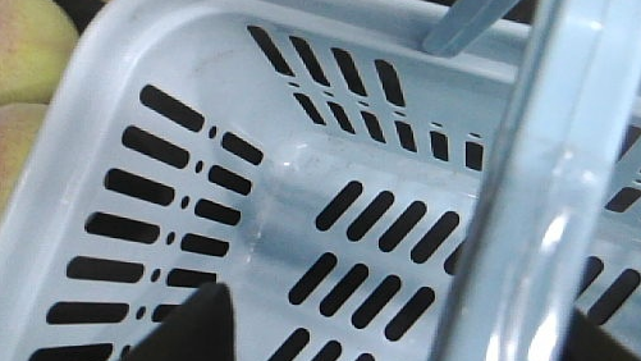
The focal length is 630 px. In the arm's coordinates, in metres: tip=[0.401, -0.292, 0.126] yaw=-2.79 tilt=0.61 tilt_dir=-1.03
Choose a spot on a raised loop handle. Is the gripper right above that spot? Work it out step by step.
Raised loop handle: pixel (540, 218)
Going straight down, the gripper lands at: (416, 313)
Offset right in the picture ≈ 0.026 m
Offset up in the picture ≈ 0.015 m
Picture right, in the arm's axes = (cos(yaw), sin(yaw)) = (cos(-2.79), sin(-2.79)) = (-0.939, -0.344)
Picture up, in the arm's axes = (-sin(yaw), cos(yaw)) = (0.344, -0.939)
Move = offset right × picture right + offset up × picture up = 0.026 × (-0.939, -0.344) + 0.015 × (0.344, -0.939) = (-0.019, -0.023) m
New position = tip + move = (0.401, -0.292) + (-0.019, -0.023) = (0.382, -0.315) m
Distance to move = √((-0.019)² + (-0.023)²) = 0.030 m
Lined up (within 0.02 m)? 0.030 ≥ 0.02, so no
